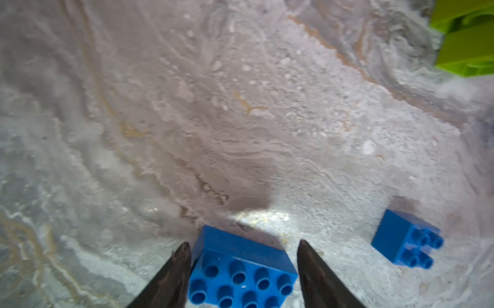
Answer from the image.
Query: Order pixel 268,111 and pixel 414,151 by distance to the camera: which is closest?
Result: Pixel 268,111
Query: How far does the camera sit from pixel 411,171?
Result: 136 mm
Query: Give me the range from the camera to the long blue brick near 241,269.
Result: 92 mm
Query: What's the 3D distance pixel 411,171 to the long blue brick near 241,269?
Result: 147 mm
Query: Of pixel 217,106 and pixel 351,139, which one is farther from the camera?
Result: Pixel 351,139
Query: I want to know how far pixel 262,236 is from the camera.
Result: 120 mm
